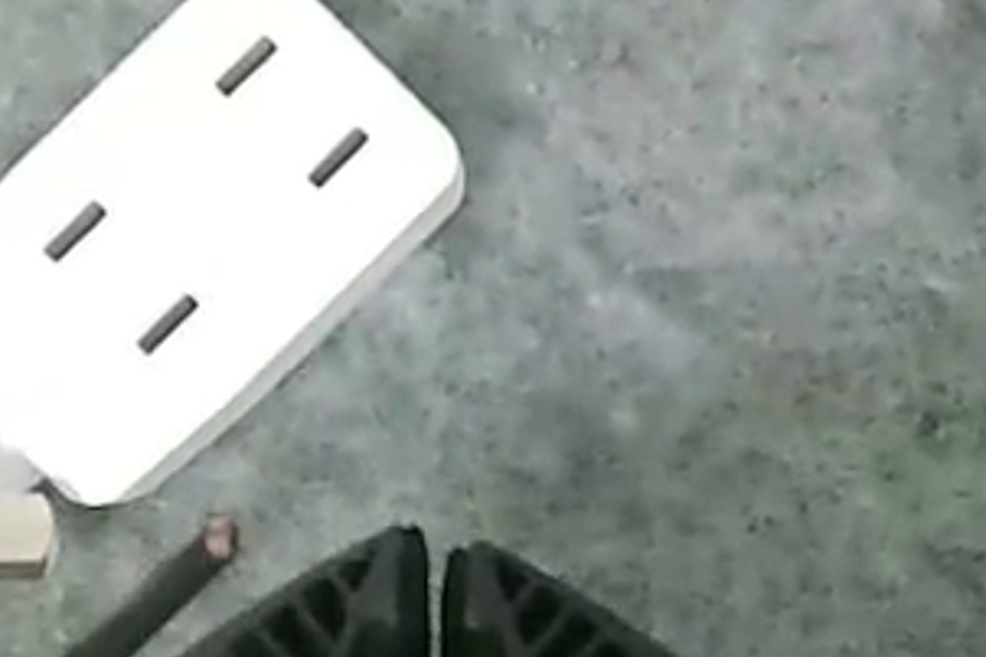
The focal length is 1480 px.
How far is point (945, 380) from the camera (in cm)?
16.2
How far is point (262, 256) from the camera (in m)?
0.140
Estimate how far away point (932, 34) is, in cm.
16.5
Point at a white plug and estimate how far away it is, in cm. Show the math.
Position in the image: (253, 171)
Edge pixels: (42, 138), (276, 381)
Span in the image = sqrt((276 - 42)^2 + (381 - 138)^2) = 337 px
Actual span: about 3.2 cm
Depth = focal length * actual span / span in the image = 1480 * 3.2 / 337 = 14.1 cm
